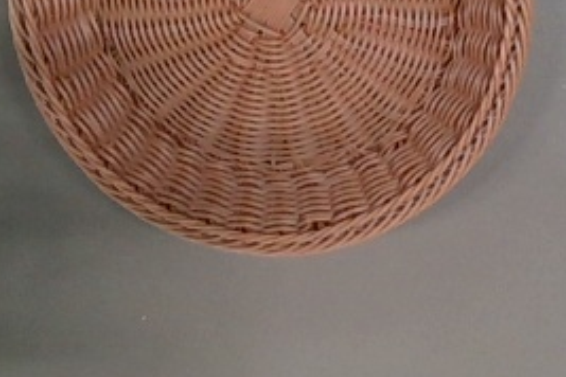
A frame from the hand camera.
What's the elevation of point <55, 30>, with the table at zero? It's 3.8cm up.
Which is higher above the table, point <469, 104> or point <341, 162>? Point <469, 104> is higher.
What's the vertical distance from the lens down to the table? The camera is at 51.1cm.
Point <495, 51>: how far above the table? Its height is 5.4cm.
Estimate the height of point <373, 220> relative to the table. Its height is 5.6cm.
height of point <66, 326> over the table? It's 0.0cm up.
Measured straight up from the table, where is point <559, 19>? It's 0.0cm up.
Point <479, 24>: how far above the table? It's 3.6cm up.
